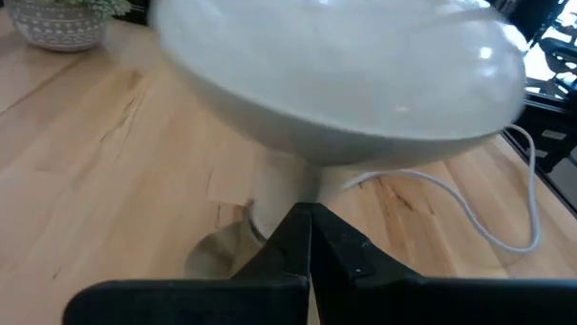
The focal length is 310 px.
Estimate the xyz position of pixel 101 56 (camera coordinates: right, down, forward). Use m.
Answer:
(-0.225, -0.127, 0.366)

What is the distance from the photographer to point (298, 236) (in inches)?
3.00

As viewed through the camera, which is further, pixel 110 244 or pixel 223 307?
pixel 110 244

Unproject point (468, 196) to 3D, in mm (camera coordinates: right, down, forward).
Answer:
(192, 36, 331)

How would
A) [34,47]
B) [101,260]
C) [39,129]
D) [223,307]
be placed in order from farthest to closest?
[34,47] > [39,129] > [101,260] > [223,307]

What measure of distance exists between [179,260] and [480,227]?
0.895ft

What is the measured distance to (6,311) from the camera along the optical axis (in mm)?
157

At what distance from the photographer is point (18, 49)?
1.105ft

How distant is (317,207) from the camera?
0.319ft

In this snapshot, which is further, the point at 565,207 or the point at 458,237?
the point at 565,207

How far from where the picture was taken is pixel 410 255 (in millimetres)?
251

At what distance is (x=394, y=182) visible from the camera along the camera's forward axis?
12.57 inches

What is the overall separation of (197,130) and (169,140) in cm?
3.1

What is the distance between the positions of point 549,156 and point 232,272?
26.39 inches

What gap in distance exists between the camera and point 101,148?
10.14 inches

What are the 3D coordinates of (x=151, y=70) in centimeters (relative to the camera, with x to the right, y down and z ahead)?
(-16.6, -11.2, 37.1)

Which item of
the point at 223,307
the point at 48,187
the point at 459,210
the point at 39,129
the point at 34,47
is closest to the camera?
the point at 223,307

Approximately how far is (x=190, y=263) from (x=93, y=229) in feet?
0.23

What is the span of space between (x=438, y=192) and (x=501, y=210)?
70mm

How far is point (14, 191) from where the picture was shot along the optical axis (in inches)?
8.22

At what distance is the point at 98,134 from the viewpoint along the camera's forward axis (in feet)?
0.88

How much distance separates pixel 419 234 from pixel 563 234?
17.6 centimetres

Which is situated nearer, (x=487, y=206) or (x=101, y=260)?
(x=101, y=260)
